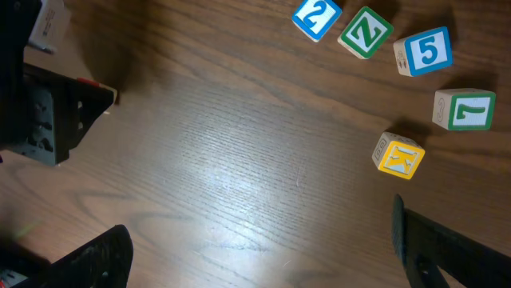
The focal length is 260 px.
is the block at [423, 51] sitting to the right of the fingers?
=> Yes
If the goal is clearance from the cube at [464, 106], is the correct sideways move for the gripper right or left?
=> left
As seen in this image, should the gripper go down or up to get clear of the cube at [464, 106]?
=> down
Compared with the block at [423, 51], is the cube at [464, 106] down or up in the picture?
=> down
